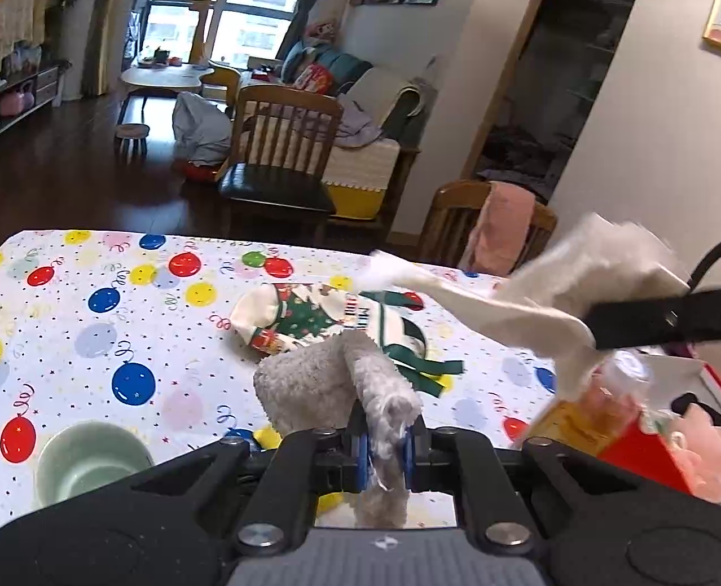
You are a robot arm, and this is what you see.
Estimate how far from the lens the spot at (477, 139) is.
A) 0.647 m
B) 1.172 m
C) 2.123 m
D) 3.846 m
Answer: C
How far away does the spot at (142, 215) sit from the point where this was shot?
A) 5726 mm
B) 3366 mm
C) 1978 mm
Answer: C
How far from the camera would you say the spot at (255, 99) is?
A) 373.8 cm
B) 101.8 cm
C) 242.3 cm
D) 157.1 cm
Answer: D
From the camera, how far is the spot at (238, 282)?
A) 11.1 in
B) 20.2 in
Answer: B
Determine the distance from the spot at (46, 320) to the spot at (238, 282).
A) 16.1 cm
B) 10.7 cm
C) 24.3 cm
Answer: C
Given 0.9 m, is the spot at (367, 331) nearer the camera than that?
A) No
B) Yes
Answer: B
